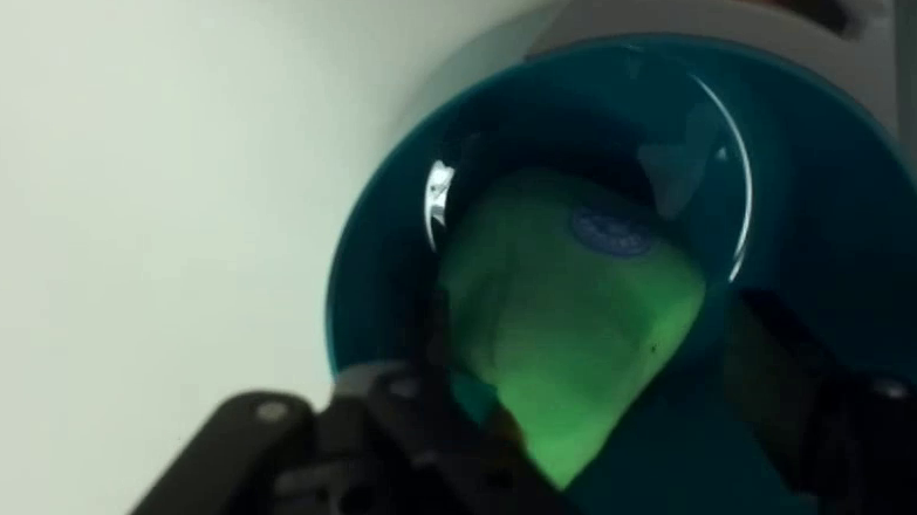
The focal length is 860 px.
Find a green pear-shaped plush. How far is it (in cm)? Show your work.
Pixel: (576, 295)
Edges: (457, 225), (648, 386)
Span in pixels = sqrt((648 - 457)**2 + (386 - 225)**2) = 250 px
Physical span ~ 5.8 cm
Depth = focal length * physical span / span in pixels = 860 * 5.8 / 250 = 20.0 cm
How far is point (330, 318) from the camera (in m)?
0.168
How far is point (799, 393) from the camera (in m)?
0.136
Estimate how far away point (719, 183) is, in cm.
22.9
